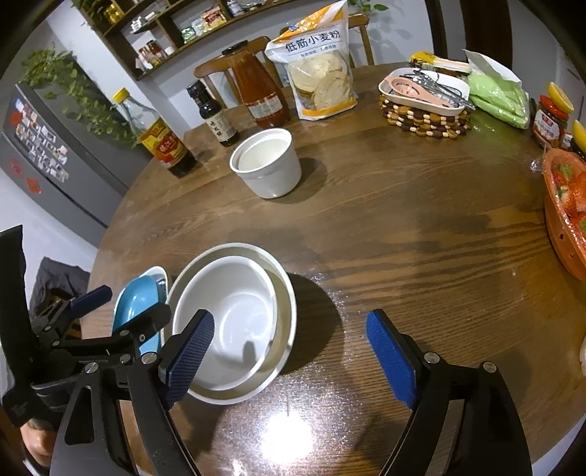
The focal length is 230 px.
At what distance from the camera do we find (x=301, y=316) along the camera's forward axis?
0.670ft

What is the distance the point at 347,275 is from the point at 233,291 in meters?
0.11

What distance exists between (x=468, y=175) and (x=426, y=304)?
0.576ft

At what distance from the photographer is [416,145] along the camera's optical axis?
25.1 cm

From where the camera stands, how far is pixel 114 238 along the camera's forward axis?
0.45m

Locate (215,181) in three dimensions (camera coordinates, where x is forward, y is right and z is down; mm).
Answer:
(362, -131, -120)

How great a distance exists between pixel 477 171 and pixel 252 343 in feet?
1.08

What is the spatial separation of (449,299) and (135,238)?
1.717ft

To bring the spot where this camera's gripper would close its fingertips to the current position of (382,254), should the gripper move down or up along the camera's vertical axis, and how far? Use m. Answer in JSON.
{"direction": "up", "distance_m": 0.033}

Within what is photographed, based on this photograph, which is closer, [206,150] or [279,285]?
[279,285]

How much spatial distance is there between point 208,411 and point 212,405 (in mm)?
10

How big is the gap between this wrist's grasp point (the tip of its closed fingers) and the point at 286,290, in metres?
0.03

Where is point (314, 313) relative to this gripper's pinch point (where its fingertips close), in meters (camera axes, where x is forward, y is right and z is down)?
(0.072, 0.020, 0.022)

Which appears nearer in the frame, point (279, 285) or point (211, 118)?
point (279, 285)

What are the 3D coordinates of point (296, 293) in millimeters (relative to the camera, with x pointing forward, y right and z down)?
(217, 5, 41)

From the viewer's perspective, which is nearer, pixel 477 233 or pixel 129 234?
pixel 477 233

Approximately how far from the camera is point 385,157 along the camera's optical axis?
25.9 centimetres

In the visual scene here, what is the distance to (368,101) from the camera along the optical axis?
0.33m

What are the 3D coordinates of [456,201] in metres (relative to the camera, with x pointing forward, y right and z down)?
(0.196, 0.183, -0.054)

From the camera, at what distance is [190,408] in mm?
190

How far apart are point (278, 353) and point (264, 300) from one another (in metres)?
0.07

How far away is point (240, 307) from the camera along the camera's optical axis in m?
0.22

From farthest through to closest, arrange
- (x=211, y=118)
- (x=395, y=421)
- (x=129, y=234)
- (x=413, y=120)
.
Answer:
(x=129, y=234)
(x=211, y=118)
(x=413, y=120)
(x=395, y=421)

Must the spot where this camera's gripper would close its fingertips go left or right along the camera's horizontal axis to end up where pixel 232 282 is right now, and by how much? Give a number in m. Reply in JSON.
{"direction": "left", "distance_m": 0.058}

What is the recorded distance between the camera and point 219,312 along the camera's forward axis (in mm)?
220

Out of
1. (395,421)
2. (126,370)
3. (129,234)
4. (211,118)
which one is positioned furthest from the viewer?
(129,234)

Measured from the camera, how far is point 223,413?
0.18 meters
